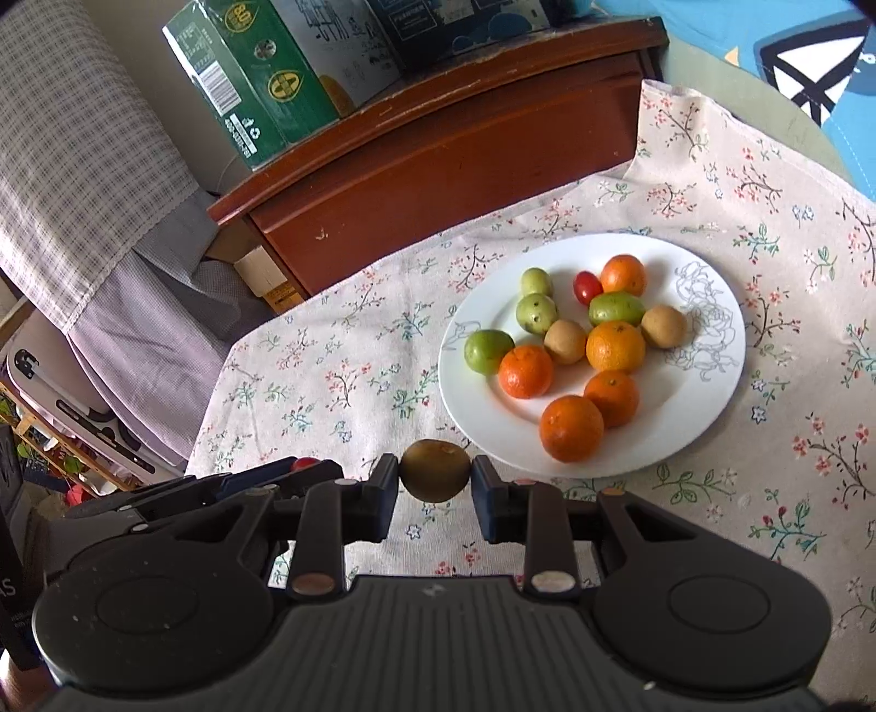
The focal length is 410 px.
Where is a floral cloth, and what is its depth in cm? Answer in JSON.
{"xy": [339, 379], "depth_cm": 35.1}
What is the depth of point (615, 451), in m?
0.19
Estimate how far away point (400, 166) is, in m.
0.36
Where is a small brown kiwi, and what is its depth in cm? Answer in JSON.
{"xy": [433, 468], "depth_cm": 13.3}
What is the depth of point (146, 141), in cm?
47.1
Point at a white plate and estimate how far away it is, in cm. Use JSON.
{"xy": [685, 386], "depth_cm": 19.3}
